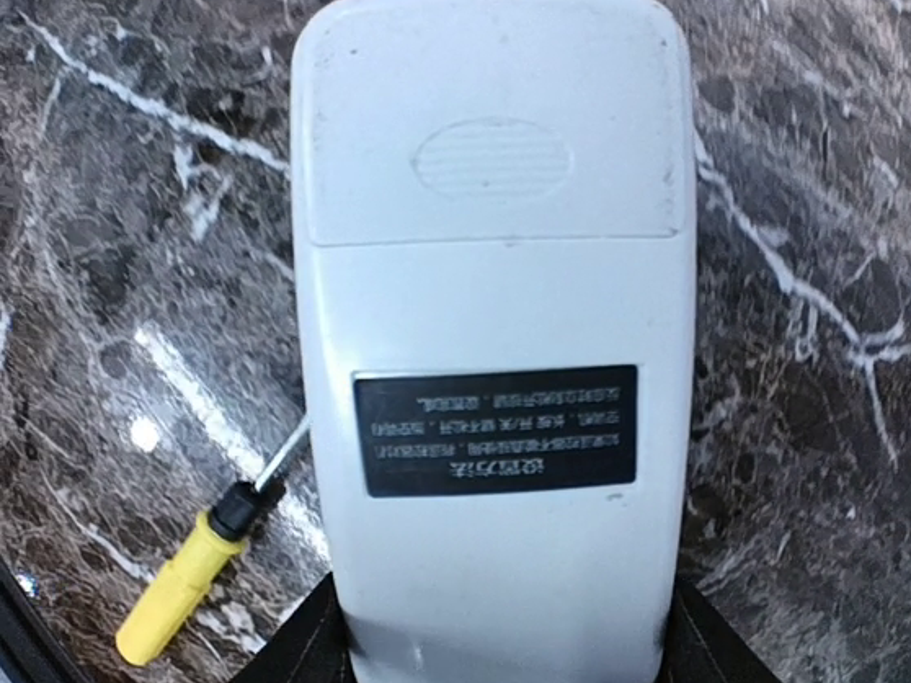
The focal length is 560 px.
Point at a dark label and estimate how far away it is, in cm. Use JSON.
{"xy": [549, 428], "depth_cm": 7.0}
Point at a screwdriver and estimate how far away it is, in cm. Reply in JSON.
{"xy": [216, 540], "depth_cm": 16.0}
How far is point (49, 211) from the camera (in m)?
0.192
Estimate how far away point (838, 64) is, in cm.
19.8
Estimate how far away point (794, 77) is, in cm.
19.7
